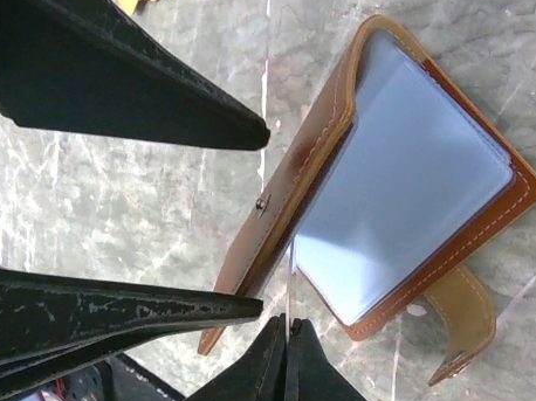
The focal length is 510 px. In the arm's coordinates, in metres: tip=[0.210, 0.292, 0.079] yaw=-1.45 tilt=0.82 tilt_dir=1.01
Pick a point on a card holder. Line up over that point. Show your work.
Card holder: at (440, 281)
Where the gripper would land: (388, 272)
Gap right in the image: about 0.017 m
Gap up in the image: about -0.002 m
Image right, in the arm's axes = (cos(yaw), sin(yaw)) = (cos(-1.45), sin(-1.45)) = (0.121, -0.993)
Image up, in the arm's axes = (-sin(yaw), cos(yaw)) = (0.993, 0.121)
Move = gap right * image right + gap up * image up = 0.017 * (0.121, -0.993) + (-0.002) * (0.993, 0.121) = (0.000, -0.017) m
Goal = tip + move = (0.210, 0.292) + (0.000, -0.017) = (0.210, 0.275) m
Length of the move = sqrt(0.000^2 + (-0.017)^2) = 0.017 m
Lined up before moving (within 0.02 m)? 0.017 < 0.02, so yes
